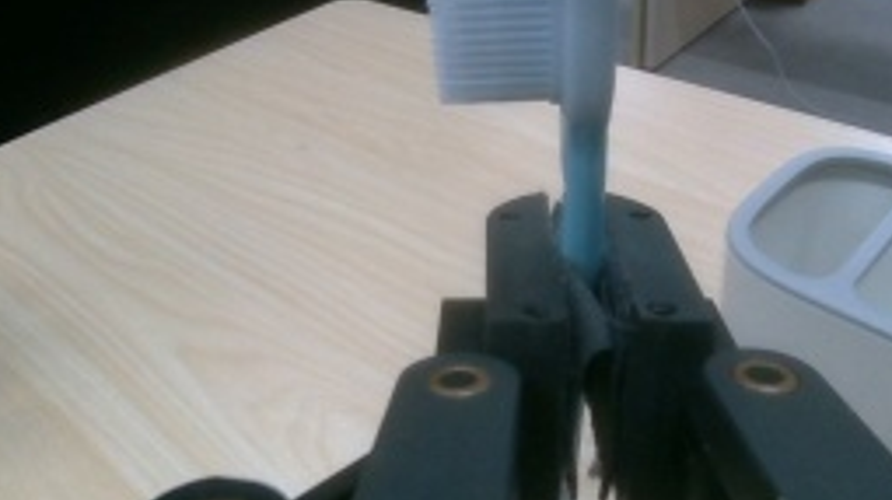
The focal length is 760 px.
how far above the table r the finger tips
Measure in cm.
17.8 centimetres
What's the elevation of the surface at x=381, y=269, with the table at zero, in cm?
0.0 centimetres
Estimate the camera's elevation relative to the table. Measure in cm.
25.0 centimetres
